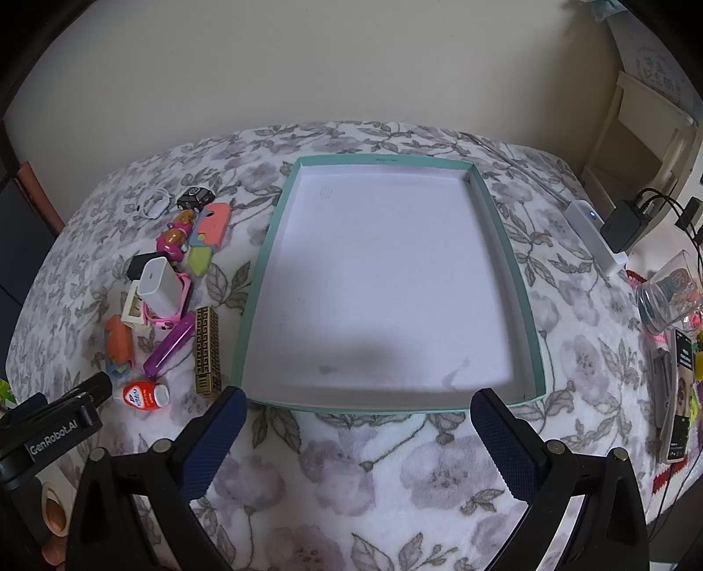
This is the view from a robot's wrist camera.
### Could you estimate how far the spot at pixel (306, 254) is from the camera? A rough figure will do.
It's 0.26 metres away.

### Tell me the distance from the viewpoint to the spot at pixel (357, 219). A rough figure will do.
0.28 metres from the camera.

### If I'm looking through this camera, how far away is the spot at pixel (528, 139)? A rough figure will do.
Around 0.39 metres.

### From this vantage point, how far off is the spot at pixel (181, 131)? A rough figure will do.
The spot at pixel (181, 131) sits about 0.45 metres away.

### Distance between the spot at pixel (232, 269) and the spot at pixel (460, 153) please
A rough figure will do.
Somewhere around 0.37 metres.

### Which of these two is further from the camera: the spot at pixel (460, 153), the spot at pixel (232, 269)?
The spot at pixel (460, 153) is more distant.

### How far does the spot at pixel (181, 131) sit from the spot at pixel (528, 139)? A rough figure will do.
Best guess: 0.79 metres.

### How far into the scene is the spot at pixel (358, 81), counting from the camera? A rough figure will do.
It's about 0.36 metres away.

